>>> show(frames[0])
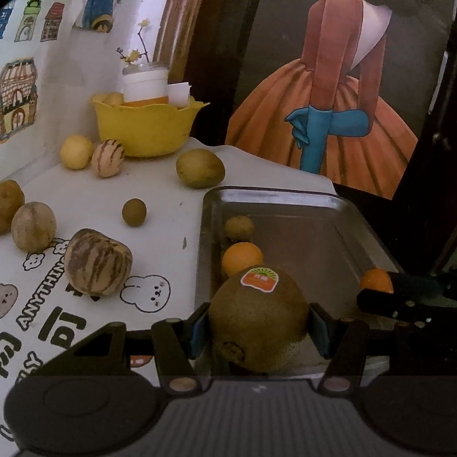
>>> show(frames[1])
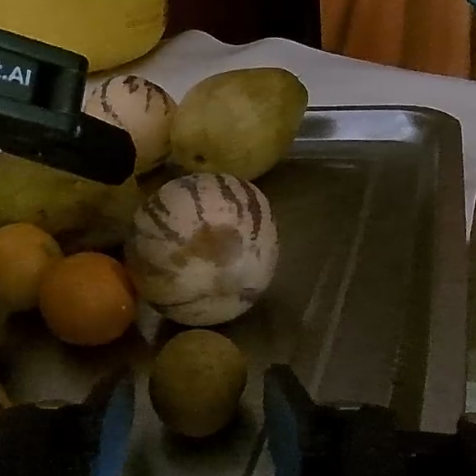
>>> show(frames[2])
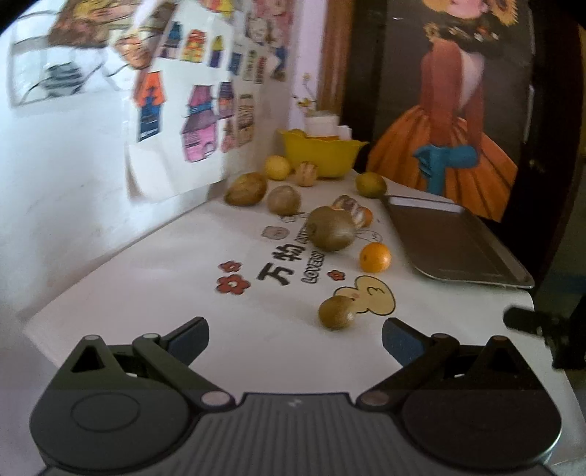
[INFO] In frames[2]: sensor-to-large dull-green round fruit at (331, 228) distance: 299 millimeters
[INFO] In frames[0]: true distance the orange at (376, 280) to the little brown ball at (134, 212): 234 millimeters
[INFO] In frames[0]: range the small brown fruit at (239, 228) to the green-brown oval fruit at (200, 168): 123 millimeters
